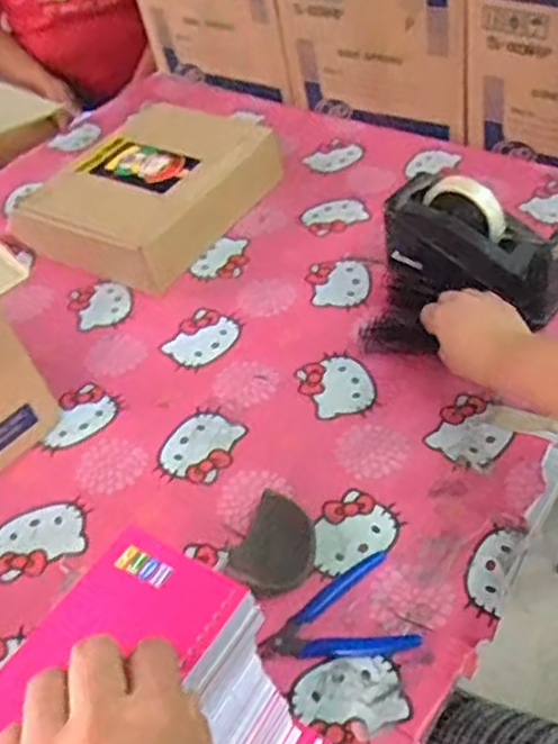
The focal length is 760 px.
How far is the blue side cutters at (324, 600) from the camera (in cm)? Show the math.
Opposite edges: (259, 643), (421, 642)
Physical size ≈ 12.7 cm
Size in pixels = sqrt((421 - 259)^2 + (643 - 642)^2) = 162 px
Distance = focal length * physical size / size in pixels = 760 * 12.7 / 162 = 59.6 cm
